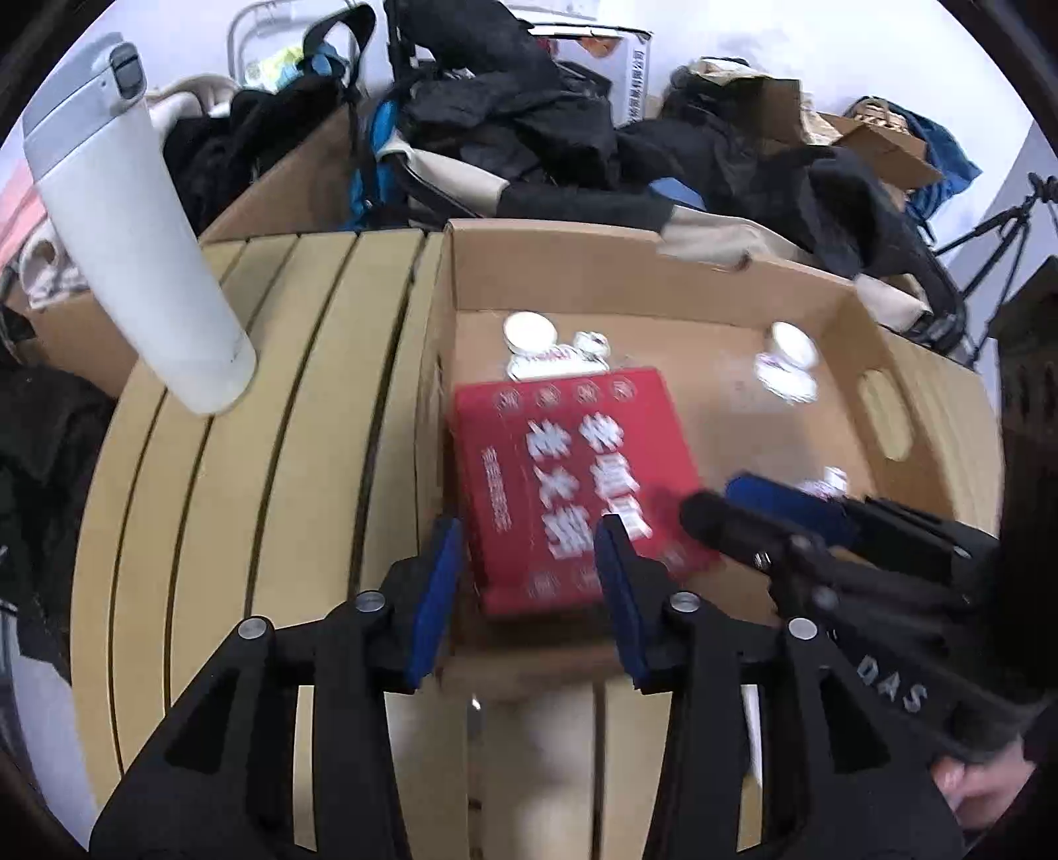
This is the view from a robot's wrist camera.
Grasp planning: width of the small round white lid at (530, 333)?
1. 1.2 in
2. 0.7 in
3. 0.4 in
1
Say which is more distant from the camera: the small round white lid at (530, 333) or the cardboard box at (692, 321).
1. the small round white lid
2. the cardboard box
2
